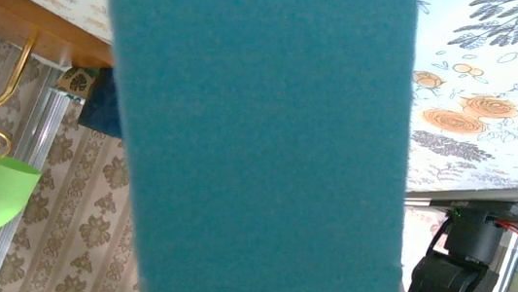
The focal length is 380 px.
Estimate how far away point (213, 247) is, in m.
0.046
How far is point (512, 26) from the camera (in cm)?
13.5
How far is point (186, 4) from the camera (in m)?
0.041
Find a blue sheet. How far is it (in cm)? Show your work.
Position in the image: (264, 114)
Endpoints: (131, 184), (403, 184)
Apparent size = 403 - 131 = 272 px
Real size ~ 3.4 cm
Distance = focal length * real size / apparent size = 380 * 3.4 / 272 = 4.8 cm
